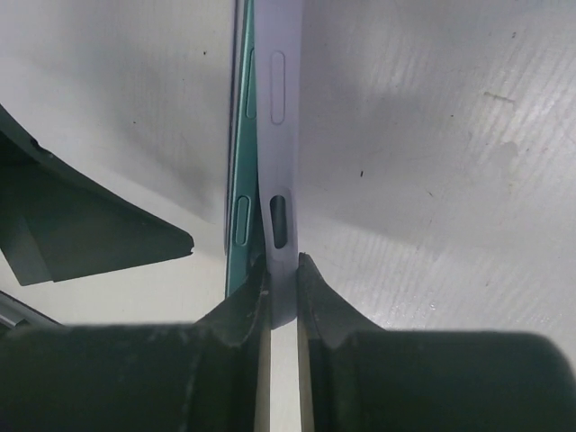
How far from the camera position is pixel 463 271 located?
6.11 inches

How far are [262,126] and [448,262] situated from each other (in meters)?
0.106

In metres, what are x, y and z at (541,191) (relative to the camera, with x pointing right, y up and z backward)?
(0.095, 0.011, -0.131)

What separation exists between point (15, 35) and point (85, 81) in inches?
2.05

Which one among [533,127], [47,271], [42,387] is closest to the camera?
[42,387]

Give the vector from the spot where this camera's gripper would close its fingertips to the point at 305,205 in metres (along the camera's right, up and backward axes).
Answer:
(0.009, 0.025, -0.023)

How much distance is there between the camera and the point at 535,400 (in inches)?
1.16

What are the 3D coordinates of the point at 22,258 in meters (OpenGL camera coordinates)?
(-0.114, -0.016, -0.149)

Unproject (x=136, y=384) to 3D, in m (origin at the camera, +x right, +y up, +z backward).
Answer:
(-0.013, -0.014, -0.031)

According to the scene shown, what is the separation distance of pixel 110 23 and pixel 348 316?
0.182m

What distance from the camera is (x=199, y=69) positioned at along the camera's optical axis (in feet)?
0.539

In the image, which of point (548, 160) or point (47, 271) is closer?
point (548, 160)

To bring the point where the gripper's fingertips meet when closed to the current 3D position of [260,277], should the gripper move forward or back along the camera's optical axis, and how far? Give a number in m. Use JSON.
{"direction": "back", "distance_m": 0.036}

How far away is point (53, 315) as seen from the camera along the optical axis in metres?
0.316

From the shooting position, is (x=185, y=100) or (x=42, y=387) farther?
(x=185, y=100)

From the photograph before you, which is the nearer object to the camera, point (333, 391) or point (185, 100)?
point (333, 391)

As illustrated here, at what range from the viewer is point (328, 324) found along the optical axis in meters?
0.077

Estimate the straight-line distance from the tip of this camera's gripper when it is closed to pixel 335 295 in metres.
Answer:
0.053

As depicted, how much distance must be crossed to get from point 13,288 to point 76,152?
195mm

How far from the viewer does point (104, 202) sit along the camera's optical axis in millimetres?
149

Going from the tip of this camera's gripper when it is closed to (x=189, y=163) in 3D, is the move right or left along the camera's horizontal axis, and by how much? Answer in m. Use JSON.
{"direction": "left", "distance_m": 0.052}

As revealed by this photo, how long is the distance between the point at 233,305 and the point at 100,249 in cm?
10.1

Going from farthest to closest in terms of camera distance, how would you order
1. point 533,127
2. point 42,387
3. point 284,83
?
1. point 533,127
2. point 284,83
3. point 42,387

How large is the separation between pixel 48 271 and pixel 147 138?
0.083 m

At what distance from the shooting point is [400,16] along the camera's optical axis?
12.6 centimetres

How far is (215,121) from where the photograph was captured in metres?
0.172

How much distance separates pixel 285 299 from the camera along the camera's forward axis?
12.3 centimetres
